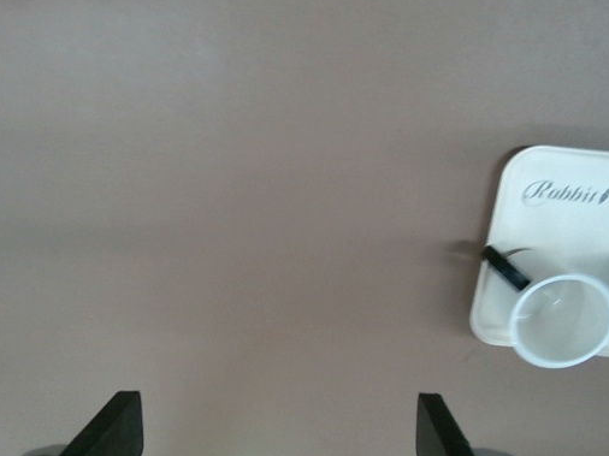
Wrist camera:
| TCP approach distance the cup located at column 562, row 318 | 0.329 metres |
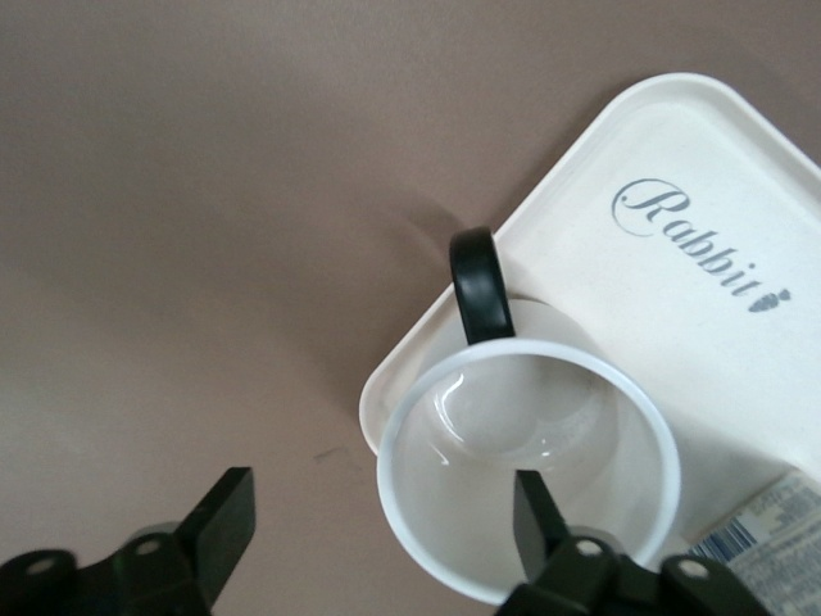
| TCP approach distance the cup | 0.077 metres |
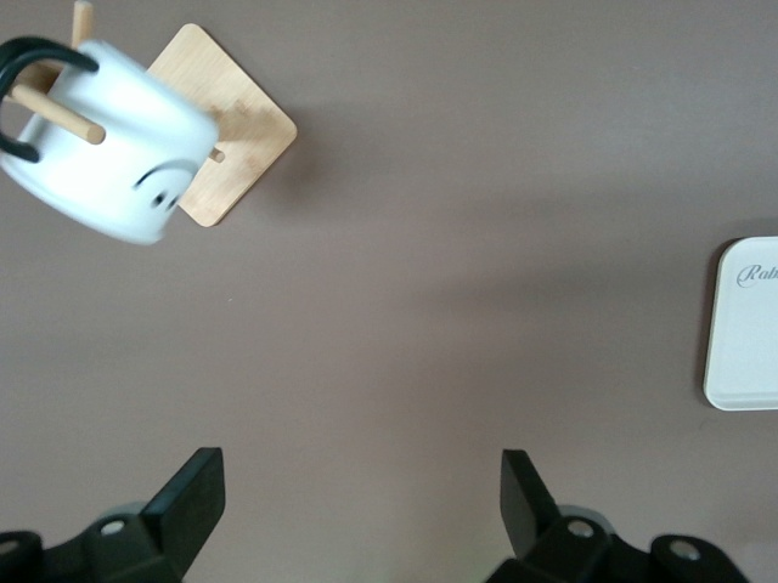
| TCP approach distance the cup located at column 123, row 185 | 0.102 metres |
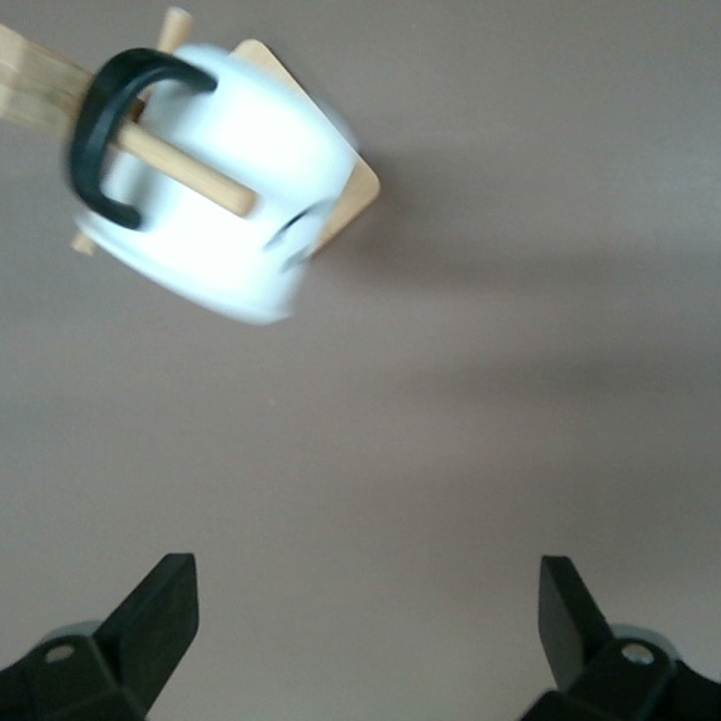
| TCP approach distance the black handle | 0.037 metres |
